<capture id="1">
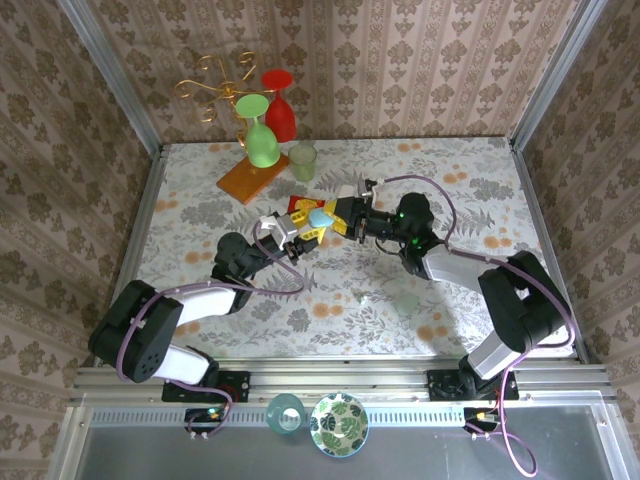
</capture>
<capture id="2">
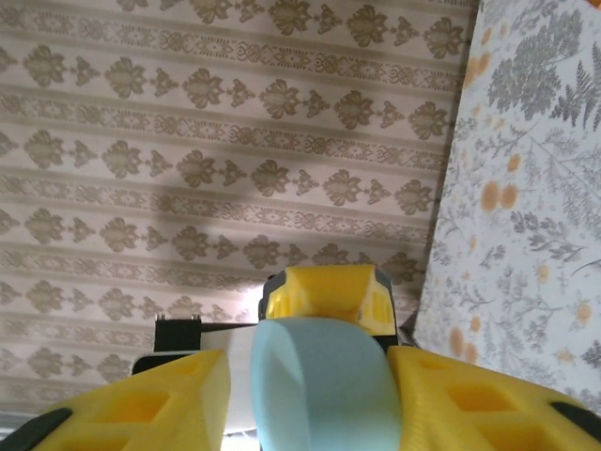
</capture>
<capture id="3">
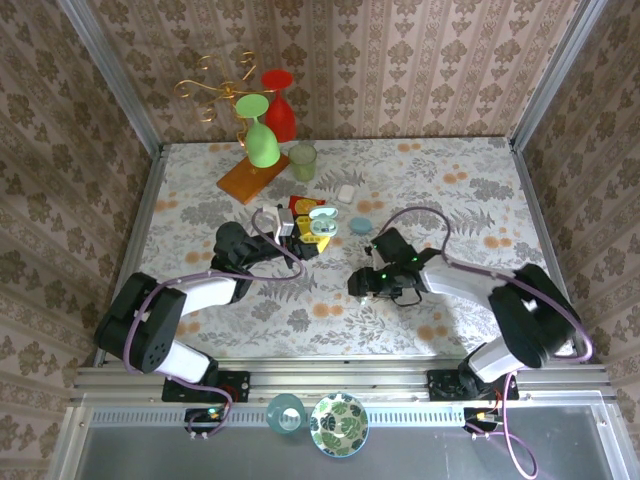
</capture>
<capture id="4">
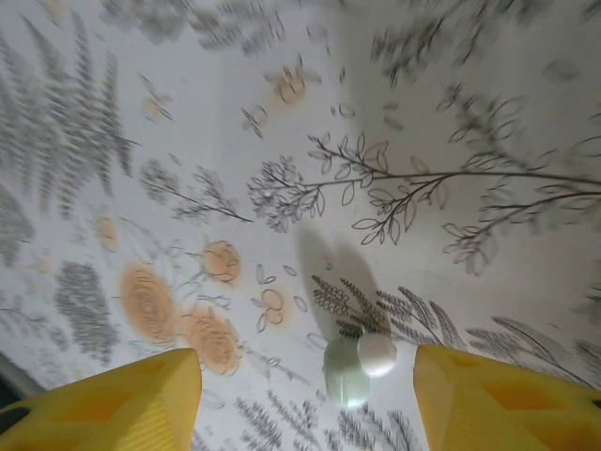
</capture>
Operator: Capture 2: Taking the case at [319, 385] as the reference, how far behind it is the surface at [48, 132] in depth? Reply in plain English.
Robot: 57.2cm more distance.
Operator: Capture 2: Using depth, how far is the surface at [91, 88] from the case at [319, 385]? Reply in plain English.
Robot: I'd say 72.8cm.
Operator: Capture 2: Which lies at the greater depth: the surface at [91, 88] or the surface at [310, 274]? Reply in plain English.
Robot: The surface at [91, 88], it's more distant.
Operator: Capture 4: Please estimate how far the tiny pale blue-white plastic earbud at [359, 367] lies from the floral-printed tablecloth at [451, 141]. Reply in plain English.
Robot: Looks like 7.1cm.
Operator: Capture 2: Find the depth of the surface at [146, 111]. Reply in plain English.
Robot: Maybe 64.8cm.
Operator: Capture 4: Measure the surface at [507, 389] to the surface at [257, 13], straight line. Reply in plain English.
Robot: That's roughly 11.8cm.
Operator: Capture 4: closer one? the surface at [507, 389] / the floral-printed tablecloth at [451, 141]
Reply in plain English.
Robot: The surface at [507, 389] is the nearer one.
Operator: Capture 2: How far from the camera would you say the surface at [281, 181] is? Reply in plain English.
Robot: Close to 68.0cm.
